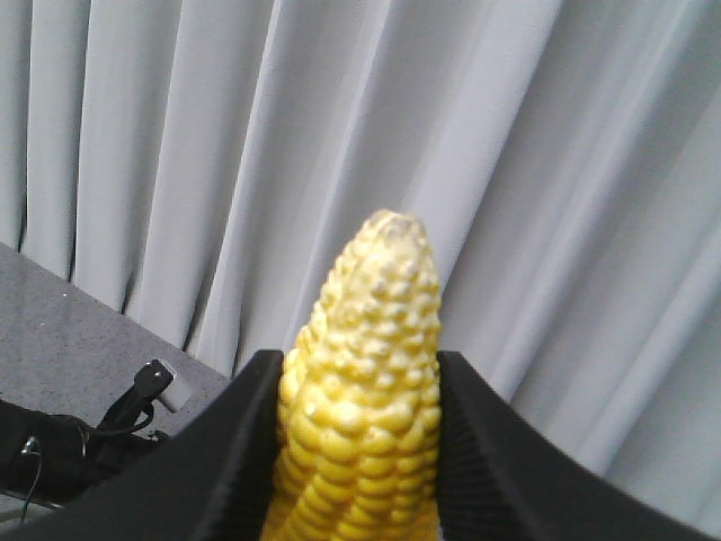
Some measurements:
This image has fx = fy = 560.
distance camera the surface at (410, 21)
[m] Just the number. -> 0.544
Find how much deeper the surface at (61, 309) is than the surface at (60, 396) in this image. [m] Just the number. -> 0.149
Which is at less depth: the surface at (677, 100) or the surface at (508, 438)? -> surface at (508, 438)
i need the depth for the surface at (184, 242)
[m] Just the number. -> 0.784
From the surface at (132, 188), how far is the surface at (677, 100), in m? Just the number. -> 0.683
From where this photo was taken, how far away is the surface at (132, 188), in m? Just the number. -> 0.810
